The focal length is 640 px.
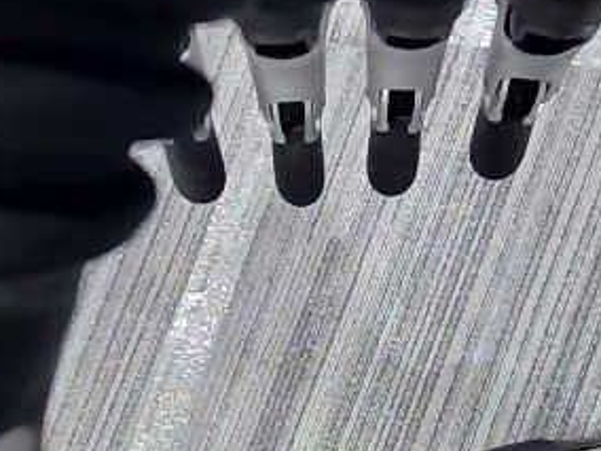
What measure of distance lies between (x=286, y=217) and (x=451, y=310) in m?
0.182

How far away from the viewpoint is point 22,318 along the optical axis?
63 millimetres

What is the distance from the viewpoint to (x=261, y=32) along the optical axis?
13.9 cm

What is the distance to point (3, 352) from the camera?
0.063 metres

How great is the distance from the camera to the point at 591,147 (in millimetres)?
578

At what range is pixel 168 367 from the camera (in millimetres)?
628

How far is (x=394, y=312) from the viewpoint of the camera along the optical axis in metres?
0.583

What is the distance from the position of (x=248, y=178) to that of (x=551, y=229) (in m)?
0.290

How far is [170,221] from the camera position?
667mm

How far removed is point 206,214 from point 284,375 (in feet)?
0.602

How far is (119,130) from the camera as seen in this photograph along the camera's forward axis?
6.2 cm

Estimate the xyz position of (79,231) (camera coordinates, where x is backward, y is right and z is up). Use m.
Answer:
(-0.063, -0.022, -0.001)

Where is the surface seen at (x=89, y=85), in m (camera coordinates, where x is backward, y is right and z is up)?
(-0.058, -0.019, 0.012)

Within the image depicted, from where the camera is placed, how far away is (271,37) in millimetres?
140

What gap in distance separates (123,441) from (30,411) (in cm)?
60.7

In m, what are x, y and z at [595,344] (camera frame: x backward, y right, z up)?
(-0.539, 0.251, -0.101)
